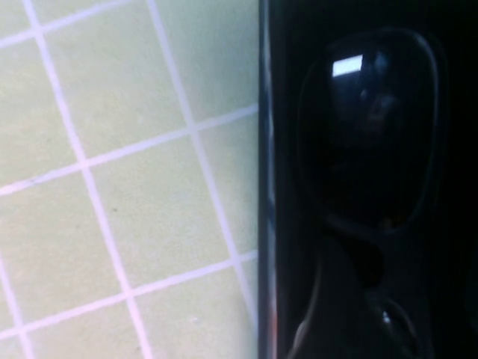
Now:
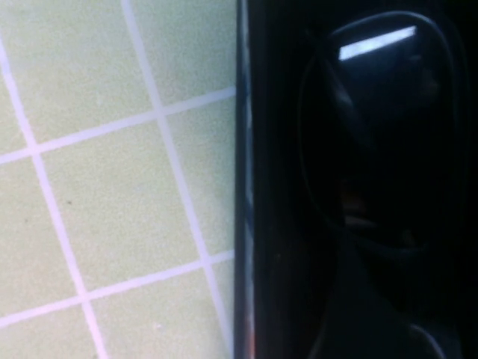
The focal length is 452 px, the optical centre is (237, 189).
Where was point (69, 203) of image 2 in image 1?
[115, 210]
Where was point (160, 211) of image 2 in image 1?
[195, 215]
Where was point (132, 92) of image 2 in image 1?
[168, 112]
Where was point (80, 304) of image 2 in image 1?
[125, 300]
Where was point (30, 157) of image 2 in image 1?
[80, 171]
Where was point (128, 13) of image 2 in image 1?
[164, 44]
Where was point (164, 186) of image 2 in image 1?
[198, 193]
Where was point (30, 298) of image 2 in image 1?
[81, 296]
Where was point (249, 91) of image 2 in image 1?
[271, 108]
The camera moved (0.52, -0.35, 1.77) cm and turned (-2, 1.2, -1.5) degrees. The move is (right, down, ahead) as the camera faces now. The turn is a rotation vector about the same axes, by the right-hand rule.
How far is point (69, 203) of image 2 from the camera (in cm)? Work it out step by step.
In image 1: (115, 210)
Lens distortion: small
Without the rotation = (115, 210) rotated by (2, -1.2, 1.5) degrees = (105, 191)
Disparity in x = 105 - 69 = 36 px
Pixels from centre = 105 - 237 = -132 px
Depth = (focal length * move right - pixels from centre * move ahead) / disparity = (452 * 0.52 - (-132) * 1.77) / 36 = (235.04 - (-233.64)) / 36 = 468.68 / 36 = 13.0 cm
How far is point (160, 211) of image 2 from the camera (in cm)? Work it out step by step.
In image 1: (195, 215)
Lens distortion: small
Without the rotation = (195, 215) rotated by (2, -1.2, 1.5) degrees = (185, 198)
Disparity in x = 185 - 160 = 25 px
Pixels from centre = 185 - 237 = -52 px
Depth = (focal length * move right - pixels from centre * move ahead) / disparity = (452 * 0.52 - (-52) * 1.77) / 25 = (235.04 - (-92.04)) / 25 = 327.08 / 25 = 13.1 cm
